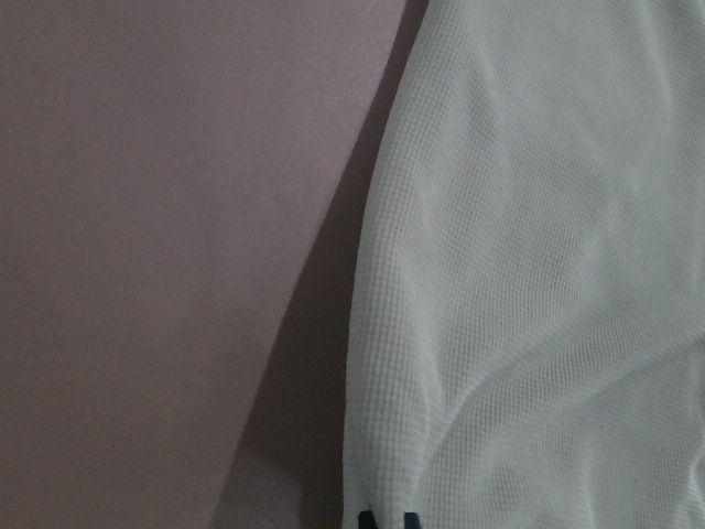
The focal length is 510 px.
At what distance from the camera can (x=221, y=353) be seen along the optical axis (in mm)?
162

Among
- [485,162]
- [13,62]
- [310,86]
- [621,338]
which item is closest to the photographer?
[13,62]

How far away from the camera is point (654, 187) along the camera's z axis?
269 millimetres

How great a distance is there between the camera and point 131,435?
0.148m

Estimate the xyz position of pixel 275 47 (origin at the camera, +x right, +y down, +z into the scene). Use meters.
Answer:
(-0.027, -0.076, 0.178)

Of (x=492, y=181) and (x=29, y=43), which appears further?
(x=492, y=181)

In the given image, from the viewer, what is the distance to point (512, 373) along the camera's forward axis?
0.681ft

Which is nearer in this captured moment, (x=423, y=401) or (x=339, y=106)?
(x=423, y=401)

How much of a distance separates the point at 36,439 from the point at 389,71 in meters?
0.169

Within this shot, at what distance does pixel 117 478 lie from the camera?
5.74 inches

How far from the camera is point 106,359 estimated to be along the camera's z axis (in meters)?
0.147

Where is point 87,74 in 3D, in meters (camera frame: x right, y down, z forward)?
(-0.078, -0.057, 0.150)

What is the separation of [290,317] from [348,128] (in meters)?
0.073

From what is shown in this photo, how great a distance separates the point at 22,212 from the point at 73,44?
0.169ft

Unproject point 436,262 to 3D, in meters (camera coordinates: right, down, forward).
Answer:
(0.031, -0.002, 0.193)

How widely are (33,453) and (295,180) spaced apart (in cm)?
11.2

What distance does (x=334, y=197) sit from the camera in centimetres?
18.4

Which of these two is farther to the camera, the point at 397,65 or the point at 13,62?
the point at 397,65

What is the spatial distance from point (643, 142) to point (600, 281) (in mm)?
83

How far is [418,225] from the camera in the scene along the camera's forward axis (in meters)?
0.186

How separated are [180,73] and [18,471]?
12.4 cm

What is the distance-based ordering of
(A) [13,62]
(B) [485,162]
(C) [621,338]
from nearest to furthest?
1. (A) [13,62]
2. (B) [485,162]
3. (C) [621,338]

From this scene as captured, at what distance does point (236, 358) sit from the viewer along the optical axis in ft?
0.537
